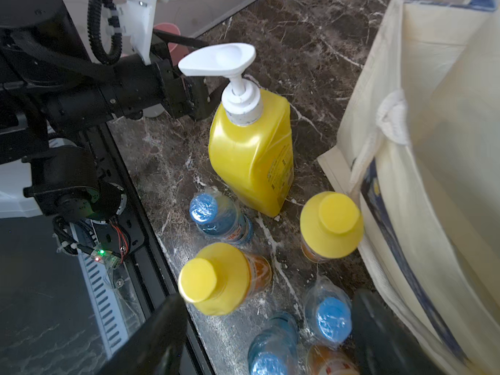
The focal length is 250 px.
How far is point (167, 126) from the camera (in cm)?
50.7
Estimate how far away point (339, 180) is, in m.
0.426
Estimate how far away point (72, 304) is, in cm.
40.3
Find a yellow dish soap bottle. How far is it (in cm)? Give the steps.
Position in the image: (251, 152)
Endpoints: (209, 142), (289, 115)
Size in the image = √((289 - 209)² + (142 - 115)²) = 84 px
True size ≈ 8.4 cm
Distance = focal length · true size / size in the image = 250 · 8.4 / 84 = 25.0 cm
